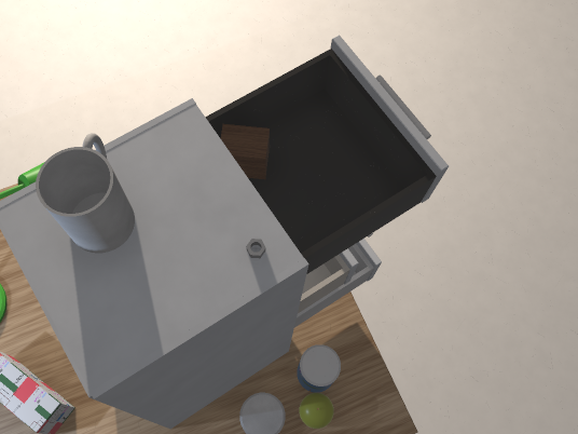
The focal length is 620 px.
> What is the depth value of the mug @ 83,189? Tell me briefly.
Estimated at 69.0 centimeters.
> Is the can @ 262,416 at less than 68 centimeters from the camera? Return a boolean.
false
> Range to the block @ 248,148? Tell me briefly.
79.8 centimeters, roughly.
